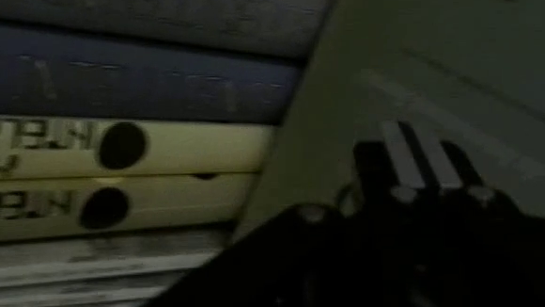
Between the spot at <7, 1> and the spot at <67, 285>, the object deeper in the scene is the spot at <67, 285>.
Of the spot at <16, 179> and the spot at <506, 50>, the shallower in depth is the spot at <506, 50>.
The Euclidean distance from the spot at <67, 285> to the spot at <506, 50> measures 21.3 cm.
